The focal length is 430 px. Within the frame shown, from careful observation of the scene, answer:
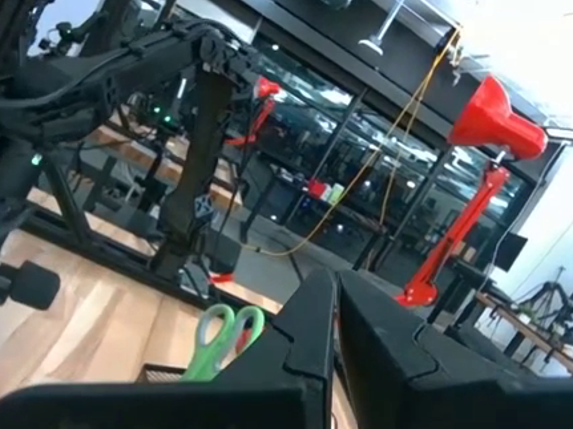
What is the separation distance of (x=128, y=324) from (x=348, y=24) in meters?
4.175

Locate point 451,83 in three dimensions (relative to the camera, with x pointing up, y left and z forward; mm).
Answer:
(1348, -1691, 4367)

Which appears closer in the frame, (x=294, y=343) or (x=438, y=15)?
(x=294, y=343)

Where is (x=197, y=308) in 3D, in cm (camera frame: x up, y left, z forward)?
(-16.0, 15.0, 74.1)

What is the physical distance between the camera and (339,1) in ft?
12.846

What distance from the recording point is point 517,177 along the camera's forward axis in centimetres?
451.3

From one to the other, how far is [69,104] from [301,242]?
411.2 cm

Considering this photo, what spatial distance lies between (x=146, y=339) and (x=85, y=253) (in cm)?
20.3

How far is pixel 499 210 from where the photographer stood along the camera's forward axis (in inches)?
180.11

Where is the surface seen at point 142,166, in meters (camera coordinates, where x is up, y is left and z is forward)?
(0.183, 0.548, 1.684)

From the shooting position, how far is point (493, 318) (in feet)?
11.528

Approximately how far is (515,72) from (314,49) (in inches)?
76.25

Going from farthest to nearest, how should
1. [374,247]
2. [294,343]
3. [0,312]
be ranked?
[374,247], [0,312], [294,343]

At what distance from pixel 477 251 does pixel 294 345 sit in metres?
4.576

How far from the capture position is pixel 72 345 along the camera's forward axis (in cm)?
50.5

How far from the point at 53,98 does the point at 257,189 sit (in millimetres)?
3967

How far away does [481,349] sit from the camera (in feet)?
10.399

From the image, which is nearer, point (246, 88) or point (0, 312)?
point (0, 312)

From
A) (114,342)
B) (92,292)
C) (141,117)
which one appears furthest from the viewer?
(141,117)

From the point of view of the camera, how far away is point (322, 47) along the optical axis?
165.14 inches

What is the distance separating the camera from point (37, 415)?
0.035 m

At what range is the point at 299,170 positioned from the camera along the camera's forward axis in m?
4.347

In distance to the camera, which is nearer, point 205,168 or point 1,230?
point 1,230
